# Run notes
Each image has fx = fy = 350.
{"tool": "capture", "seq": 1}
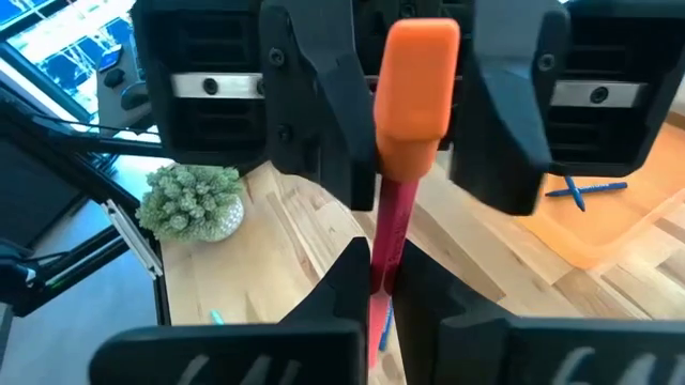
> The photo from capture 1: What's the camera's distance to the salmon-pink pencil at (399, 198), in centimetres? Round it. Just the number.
8
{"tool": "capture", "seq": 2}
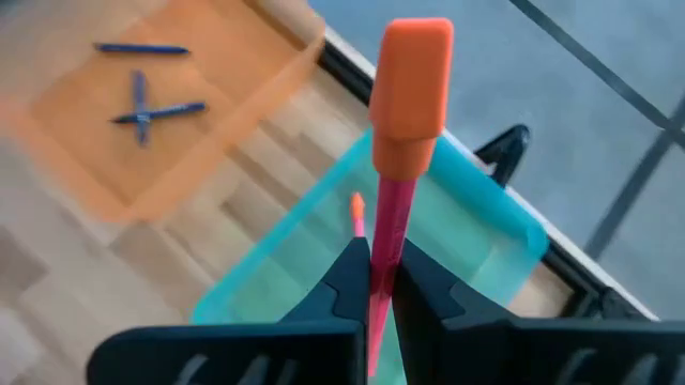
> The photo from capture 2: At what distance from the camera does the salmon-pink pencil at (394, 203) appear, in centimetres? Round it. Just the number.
8
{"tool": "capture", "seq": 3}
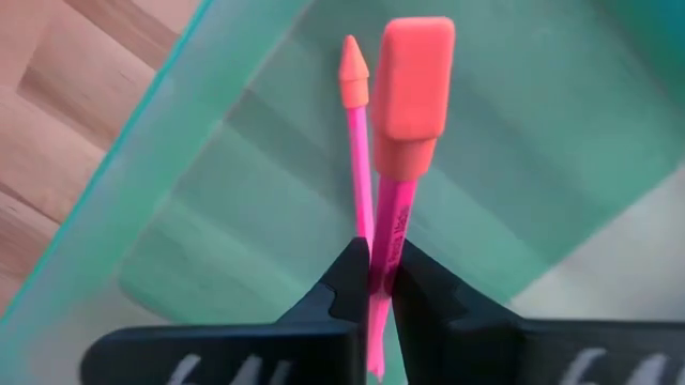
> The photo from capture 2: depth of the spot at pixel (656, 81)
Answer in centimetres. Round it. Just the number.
145
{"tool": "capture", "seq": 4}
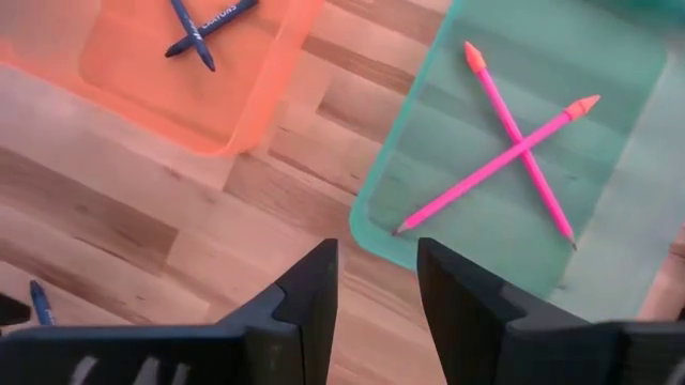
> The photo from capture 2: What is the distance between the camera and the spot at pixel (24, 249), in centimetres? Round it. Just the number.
30
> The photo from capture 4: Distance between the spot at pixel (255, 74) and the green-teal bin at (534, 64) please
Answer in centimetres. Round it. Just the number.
23
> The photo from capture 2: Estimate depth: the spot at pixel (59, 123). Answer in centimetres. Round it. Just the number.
33
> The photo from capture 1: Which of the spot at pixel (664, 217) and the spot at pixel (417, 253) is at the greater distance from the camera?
spot at pixel (664, 217)
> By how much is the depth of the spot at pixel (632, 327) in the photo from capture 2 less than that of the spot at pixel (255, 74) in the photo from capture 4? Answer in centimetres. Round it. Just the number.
25
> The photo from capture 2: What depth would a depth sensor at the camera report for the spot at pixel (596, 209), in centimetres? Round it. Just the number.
130
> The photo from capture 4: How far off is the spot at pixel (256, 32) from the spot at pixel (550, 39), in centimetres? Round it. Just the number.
24
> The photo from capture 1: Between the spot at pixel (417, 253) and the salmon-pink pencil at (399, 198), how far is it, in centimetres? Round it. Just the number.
2
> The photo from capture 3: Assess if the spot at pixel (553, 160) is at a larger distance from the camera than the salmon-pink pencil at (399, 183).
yep
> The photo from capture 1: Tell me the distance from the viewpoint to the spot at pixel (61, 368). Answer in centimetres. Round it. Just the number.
170
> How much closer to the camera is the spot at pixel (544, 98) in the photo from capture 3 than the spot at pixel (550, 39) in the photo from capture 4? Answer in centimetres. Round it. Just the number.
13
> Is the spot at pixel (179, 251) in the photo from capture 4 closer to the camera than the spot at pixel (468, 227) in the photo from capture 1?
yep
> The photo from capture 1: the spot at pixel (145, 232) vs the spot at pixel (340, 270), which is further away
spot at pixel (145, 232)
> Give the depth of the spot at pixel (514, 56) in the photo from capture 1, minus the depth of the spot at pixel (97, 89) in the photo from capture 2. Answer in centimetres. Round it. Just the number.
-25
